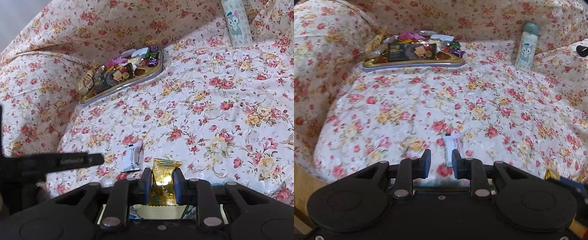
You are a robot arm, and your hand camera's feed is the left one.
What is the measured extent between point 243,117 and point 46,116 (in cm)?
57.3

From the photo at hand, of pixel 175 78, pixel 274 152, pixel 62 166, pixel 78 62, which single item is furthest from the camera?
pixel 78 62

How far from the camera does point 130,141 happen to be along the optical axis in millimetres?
372

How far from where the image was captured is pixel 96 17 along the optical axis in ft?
1.58

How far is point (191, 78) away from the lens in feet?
1.39

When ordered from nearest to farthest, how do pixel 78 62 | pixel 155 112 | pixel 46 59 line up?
pixel 155 112 < pixel 46 59 < pixel 78 62

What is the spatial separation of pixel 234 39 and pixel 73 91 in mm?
585

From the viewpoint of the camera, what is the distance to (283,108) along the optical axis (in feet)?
0.79

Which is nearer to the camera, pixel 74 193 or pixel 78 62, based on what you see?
pixel 74 193

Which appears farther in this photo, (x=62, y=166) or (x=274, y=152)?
(x=274, y=152)

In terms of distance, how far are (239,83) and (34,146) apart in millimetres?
602

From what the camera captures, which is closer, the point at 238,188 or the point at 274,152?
the point at 238,188

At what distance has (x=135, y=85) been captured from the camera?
49.1 cm

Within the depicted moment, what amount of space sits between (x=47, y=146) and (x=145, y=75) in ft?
1.30

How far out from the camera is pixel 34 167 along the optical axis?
0.423 ft

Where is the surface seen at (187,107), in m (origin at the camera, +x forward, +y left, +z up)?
(0.358, -0.086, 0.026)

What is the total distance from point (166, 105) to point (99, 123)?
203mm

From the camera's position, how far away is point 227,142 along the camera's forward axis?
0.26 m

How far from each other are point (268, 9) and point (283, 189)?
1.484ft

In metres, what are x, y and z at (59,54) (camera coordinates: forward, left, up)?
(0.598, 0.356, 0.267)

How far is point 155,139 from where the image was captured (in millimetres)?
342

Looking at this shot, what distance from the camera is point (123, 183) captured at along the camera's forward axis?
89 mm

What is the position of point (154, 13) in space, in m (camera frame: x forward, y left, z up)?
(0.481, -0.017, 0.341)
